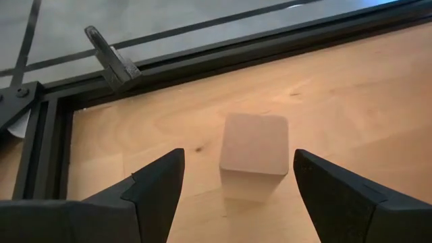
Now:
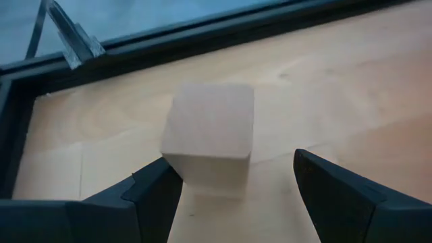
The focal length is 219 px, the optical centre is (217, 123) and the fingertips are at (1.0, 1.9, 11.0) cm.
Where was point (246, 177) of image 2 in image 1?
[275, 187]
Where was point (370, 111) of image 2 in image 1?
[369, 127]
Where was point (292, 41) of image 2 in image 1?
[301, 63]
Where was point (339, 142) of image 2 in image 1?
[343, 154]
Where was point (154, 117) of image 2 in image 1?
[184, 131]
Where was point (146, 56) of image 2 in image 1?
[174, 76]
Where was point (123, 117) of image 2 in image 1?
[157, 130]
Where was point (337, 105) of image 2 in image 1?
[340, 122]
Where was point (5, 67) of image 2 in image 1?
[49, 86]
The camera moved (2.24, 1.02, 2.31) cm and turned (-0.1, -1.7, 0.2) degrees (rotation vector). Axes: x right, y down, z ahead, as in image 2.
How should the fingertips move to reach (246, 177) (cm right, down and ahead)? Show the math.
Match in image 1: (275, 187)
Lens distortion: small
With the camera's turn undone = (275, 187) rotated by (0.1, 1.7, -0.2) degrees = (282, 187)
Disparity in x = 282 - 246 = 36 px
Pixels from centre = 282 - 217 = 65 px
Depth = (focal length × move right - pixels from centre × move ahead) / disparity = (219 × 2.24 - 65 × 2.31) / 36 = (490.56 - 150.15) / 36 = 340.41 / 36 = 9.5 cm
Right of the camera = (x - centre x) × depth / focal length = (246 - 217) × 9.5 / 219 = 1.3 cm
Down from the camera = (y - centre y) × depth / focal length = (177 - 123) × 9.5 / 219 = 2.3 cm
Offset = (right, down, depth) - fingertips = (1.3, 2.3, 9.5) - (1.0, 1.9, 11.0) = (0.3, 0.4, -1.5) cm
Would closing now pinch that exact spot? yes
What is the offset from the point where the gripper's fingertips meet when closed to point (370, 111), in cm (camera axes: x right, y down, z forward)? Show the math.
Match in image 1: (369, 127)
Lens distortion: small
With the camera's turn undone = (369, 127) rotated by (0.1, 1.7, -0.2) degrees = (379, 126)
Disparity in y = 126 - 111 = 15 px
Pixels from centre = 126 - 123 = 3 px
Depth = (focal length × move down - pixels from centre × move ahead) / disparity = (219 × 1.02 - 3 × 2.31) / 15 = (223.38 - 6.93) / 15 = 216.45 / 15 = 14.4 cm
Right of the camera = (x - centre x) × depth / focal length = (370 - 217) × 14.4 / 219 = 10.1 cm
Down from the camera = (y - centre y) × depth / focal length = (111 - 123) × 14.4 / 219 = -0.8 cm
Offset = (right, down, depth) - fingertips = (10.1, -0.8, 14.4) - (1.0, 1.9, 11.0) = (9.1, -2.7, 3.4) cm
Would closing now pinch that exact spot? no
